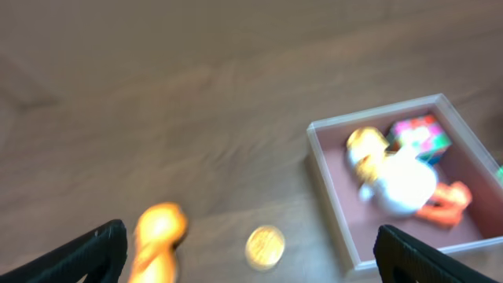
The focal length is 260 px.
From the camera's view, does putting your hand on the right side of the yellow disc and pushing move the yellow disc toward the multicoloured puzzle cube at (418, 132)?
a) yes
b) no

b)

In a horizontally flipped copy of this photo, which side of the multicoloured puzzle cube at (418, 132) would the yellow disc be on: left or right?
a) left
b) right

b)

